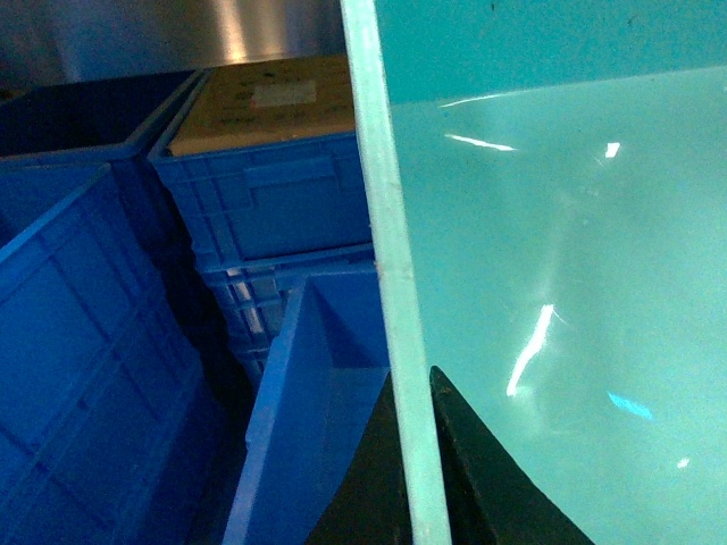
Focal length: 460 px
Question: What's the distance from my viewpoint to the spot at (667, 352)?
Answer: The camera is 158 mm from the spot at (667, 352).

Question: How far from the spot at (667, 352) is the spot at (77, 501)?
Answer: Around 552 mm, point to point.

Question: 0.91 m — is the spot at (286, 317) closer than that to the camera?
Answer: yes

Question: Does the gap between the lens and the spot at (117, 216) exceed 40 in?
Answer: no

